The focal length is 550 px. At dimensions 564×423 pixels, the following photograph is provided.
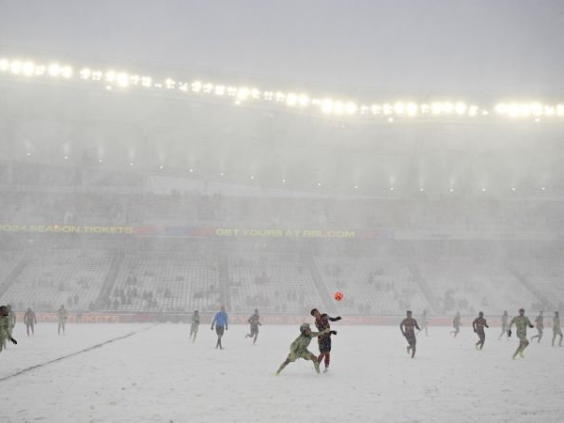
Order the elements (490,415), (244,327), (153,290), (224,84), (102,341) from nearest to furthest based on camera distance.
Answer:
(490,415) < (102,341) < (244,327) < (153,290) < (224,84)

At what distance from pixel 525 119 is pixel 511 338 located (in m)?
28.8

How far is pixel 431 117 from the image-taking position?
50.3 meters

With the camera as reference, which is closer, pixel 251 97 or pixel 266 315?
pixel 266 315

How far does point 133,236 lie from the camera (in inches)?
1886

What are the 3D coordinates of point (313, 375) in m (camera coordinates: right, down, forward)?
(0.79, 4.10, 13.72)

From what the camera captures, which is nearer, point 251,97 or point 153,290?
point 153,290

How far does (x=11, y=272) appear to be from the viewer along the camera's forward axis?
4224 centimetres

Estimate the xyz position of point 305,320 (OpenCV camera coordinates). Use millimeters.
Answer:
(1590, 7471, 37783)

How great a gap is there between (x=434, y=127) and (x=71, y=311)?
1365 inches

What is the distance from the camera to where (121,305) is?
126 feet

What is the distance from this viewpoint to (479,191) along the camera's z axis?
54.2 metres

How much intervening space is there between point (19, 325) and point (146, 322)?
7614 millimetres

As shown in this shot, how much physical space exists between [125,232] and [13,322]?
76.7 ft

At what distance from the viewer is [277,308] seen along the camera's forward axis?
3987 cm

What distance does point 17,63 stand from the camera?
45.5 meters

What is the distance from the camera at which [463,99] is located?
1992 inches

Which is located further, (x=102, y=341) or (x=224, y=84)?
(x=224, y=84)

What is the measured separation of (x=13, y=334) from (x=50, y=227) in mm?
20980

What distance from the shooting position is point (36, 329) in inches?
1150

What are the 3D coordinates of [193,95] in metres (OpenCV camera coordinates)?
(-7.72, -10.10, 48.04)

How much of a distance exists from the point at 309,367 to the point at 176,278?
1147 inches

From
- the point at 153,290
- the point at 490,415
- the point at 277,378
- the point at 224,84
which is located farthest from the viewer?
the point at 224,84
